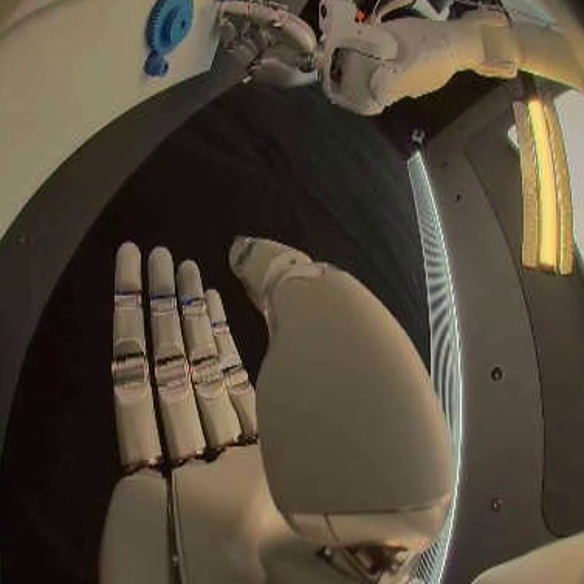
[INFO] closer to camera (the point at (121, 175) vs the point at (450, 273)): the point at (121, 175)
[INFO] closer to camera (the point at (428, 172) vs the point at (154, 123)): the point at (154, 123)
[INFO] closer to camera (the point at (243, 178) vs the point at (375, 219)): the point at (243, 178)
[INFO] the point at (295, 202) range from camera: 937 mm
